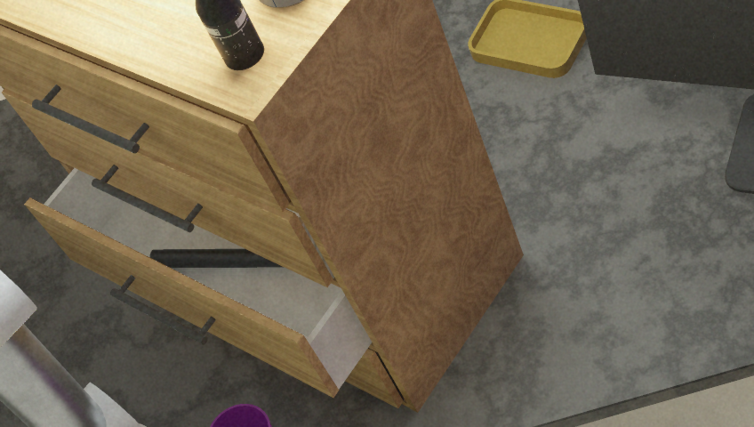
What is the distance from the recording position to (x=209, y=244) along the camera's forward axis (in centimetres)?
184.1

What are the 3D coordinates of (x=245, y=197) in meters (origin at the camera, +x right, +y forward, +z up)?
(-0.142, 1.485, 0.018)

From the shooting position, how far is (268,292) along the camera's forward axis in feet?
5.797

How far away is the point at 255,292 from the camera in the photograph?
5.817ft

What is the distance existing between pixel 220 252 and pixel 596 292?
50.2cm

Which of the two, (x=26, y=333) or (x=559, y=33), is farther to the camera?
(x=559, y=33)

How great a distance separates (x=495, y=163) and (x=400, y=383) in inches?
16.33

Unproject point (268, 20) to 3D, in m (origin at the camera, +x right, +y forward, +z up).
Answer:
(-0.110, 1.386, 0.195)

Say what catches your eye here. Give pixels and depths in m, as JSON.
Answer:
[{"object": "tray", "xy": [528, 37], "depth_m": 2.115}]

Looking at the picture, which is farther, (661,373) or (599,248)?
(599,248)

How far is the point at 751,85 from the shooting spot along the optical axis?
178.5cm

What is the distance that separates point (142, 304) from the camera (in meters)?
1.720

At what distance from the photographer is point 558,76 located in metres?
2.056

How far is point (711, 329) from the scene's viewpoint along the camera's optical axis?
1749mm

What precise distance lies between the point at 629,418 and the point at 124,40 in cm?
147.4

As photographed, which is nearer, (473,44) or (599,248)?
(599,248)

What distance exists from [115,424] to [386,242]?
1.464ft

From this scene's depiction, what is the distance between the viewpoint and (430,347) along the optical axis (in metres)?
1.766
